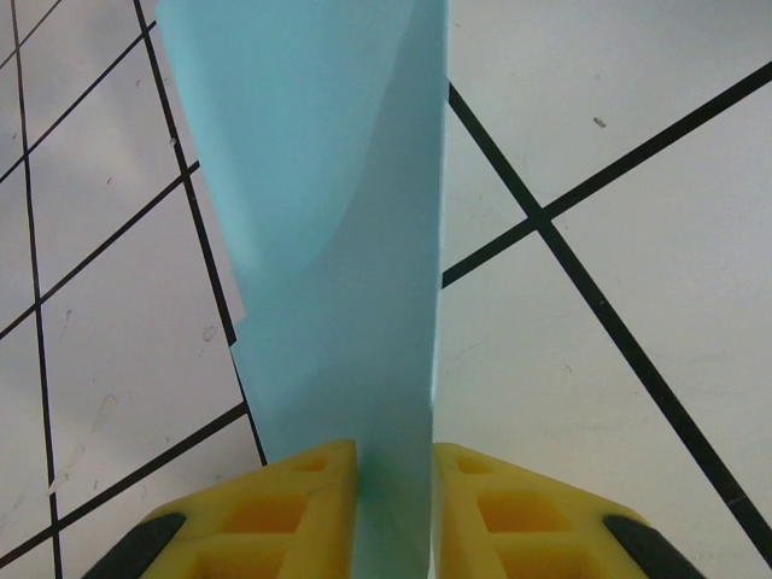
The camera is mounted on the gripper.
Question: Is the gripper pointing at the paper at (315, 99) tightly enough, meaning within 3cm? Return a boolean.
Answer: false

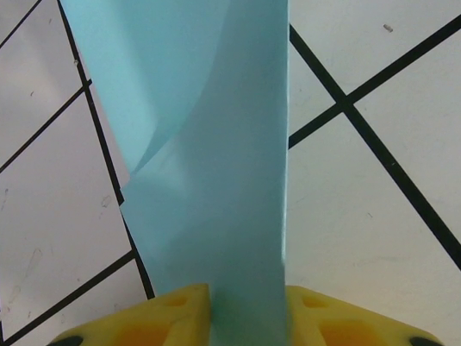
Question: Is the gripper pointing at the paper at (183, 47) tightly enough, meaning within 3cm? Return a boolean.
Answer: false

